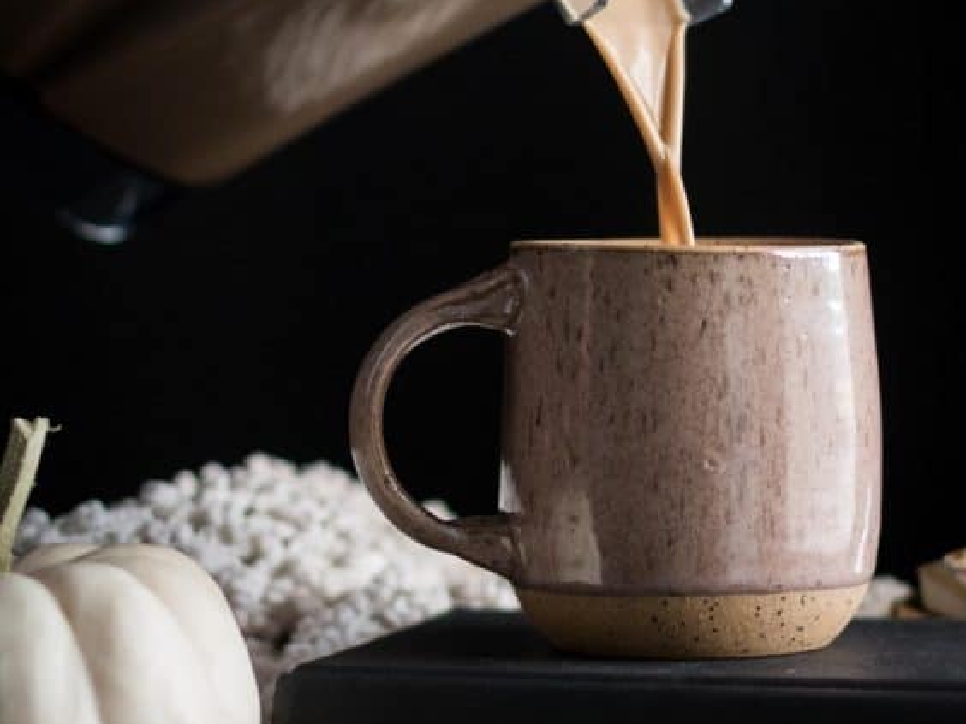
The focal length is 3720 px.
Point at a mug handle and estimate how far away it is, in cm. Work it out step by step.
Location: (369, 418)
Opposite edges: (430, 548), (441, 295)
Apparent size = √((441 - 430)² + (548 - 295)²) = 253 px
Real size ≈ 5.6 cm
Distance from the camera = focal length · real size / apparent size = 3720 · 5.6 / 253 = 82.3 cm
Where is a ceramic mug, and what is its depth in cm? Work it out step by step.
Location: (665, 442)
Opposite edges: (358, 385), (877, 483)
Apparent size = √((877 - 358)² + (483 - 385)²) = 528 px
Real size ≈ 11.5 cm
Distance from the camera = focal length · real size / apparent size = 3720 · 11.5 / 528 = 81.0 cm
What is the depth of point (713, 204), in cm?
120.3
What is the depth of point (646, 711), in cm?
78.6
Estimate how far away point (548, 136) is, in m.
1.208
